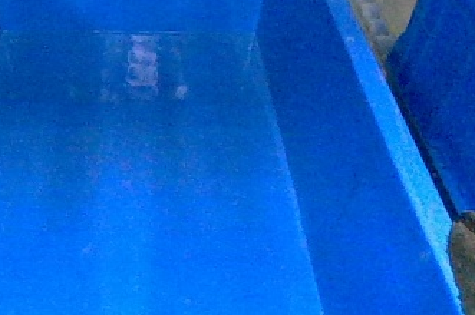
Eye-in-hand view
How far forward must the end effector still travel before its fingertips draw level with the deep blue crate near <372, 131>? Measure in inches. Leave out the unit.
9.1
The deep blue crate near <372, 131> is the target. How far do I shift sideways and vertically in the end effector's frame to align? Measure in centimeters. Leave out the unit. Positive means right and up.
(13.2, -13.5)
